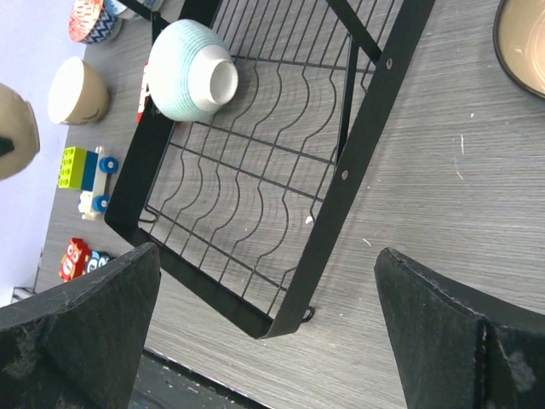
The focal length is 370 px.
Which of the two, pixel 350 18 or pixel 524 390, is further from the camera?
pixel 350 18

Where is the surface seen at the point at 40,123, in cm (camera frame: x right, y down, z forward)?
(-48.4, -16.8, 76.7)

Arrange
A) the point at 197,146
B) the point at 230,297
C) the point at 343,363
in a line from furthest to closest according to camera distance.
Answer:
the point at 197,146 → the point at 230,297 → the point at 343,363

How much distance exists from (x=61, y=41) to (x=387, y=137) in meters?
0.775

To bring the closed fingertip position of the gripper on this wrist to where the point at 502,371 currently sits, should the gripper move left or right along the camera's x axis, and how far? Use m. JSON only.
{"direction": "right", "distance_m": 0.045}

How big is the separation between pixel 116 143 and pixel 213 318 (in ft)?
1.177

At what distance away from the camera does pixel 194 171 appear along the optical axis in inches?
19.12

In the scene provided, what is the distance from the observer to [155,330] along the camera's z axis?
48.0 centimetres

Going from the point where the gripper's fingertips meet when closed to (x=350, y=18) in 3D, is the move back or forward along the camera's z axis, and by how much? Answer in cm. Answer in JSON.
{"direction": "forward", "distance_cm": 9.1}

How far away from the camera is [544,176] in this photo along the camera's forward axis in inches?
10.30

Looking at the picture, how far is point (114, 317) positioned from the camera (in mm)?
106

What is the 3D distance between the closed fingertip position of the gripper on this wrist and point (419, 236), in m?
0.201

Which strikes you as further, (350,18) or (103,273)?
(350,18)

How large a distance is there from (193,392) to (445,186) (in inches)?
13.83

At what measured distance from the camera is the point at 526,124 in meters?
0.274

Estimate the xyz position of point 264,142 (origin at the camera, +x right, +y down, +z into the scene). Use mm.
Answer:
(-9, -68, 411)

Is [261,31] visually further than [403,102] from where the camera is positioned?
Yes

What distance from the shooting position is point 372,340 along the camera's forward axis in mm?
314

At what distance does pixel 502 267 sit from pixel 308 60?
27.1 cm

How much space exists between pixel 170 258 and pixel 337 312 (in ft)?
0.673

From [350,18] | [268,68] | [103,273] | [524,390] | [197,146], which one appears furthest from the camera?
[197,146]

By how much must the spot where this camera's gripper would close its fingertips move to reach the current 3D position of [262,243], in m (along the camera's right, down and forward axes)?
(-0.008, 0.022, 0.252)

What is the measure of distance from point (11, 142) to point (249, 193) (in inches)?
9.47

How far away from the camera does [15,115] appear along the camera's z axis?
1.184ft

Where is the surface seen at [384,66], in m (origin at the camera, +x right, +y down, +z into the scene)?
(0.089, -0.109, 0.291)

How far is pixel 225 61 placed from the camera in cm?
39.2

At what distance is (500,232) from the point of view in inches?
10.71
